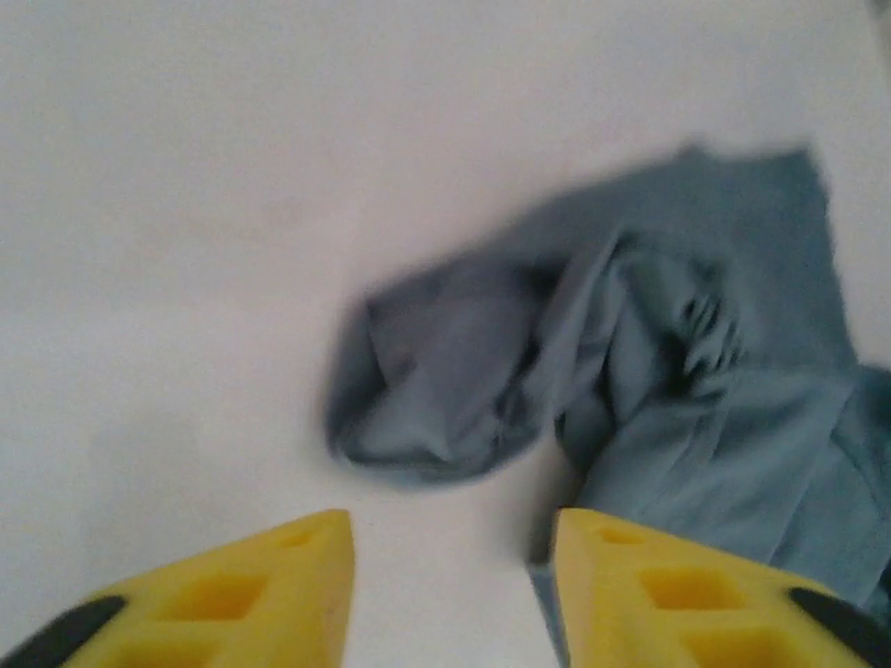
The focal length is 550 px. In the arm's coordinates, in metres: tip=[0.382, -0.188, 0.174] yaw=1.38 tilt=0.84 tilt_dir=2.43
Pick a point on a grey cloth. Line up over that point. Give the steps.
Grey cloth: at (657, 313)
Going straight down, the gripper lands at: (277, 501)
Gap right in the image ≈ 0.151 m
Gap up in the image ≈ 0.081 m
Image right, in the arm's axes = (cos(yaw), sin(yaw)) = (cos(1.38), sin(1.38)) = (0.190, 0.982)
Image up, in the arm's axes = (-sin(yaw), cos(yaw)) = (-0.982, 0.190)
Move = gap right · image right + gap up · image up = 0.151 · (0.190, 0.982) + 0.081 · (-0.982, 0.190) = (-0.051, 0.164) m
Goal = tip + move = (0.382, -0.188) + (-0.051, 0.164) = (0.331, -0.024) m
Length of the move = √((-0.051)² + 0.164²) = 0.172 m
Lined up to begin with (within 0.02 m)? 0.172 ≥ 0.02, so no
